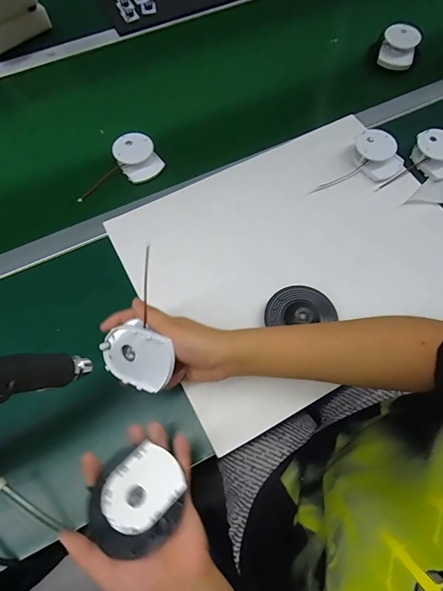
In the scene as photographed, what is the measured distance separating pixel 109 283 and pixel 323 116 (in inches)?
31.07

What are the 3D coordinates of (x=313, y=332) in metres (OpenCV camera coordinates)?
(0.100, 0.040, 0.381)

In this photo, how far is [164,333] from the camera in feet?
1.182

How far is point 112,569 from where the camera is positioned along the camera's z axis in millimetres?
307

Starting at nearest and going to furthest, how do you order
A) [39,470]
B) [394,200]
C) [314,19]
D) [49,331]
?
[39,470]
[394,200]
[49,331]
[314,19]

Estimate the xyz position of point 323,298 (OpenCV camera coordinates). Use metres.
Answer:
(0.139, 0.004, 0.476)

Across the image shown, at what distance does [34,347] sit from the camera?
2.149 ft

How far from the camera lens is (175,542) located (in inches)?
12.85

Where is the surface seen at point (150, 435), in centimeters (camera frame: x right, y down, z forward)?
(-7.5, 14.6, 36.8)

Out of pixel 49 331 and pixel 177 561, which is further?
pixel 49 331

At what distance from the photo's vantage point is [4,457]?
0.418 metres

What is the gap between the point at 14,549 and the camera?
0.398 meters

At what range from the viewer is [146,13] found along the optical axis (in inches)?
29.28

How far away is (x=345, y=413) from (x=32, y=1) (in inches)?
38.05

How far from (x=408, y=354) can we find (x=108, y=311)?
532mm

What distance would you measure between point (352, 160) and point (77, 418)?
0.578m

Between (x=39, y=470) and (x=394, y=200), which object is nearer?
(x=39, y=470)

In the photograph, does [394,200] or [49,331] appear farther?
[49,331]

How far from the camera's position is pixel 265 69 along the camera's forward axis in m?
1.053

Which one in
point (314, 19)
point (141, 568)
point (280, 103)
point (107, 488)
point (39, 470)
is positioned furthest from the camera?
point (280, 103)

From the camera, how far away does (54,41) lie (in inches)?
29.39

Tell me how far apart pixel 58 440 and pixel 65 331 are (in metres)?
0.262

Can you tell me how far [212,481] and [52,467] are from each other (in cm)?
31.8
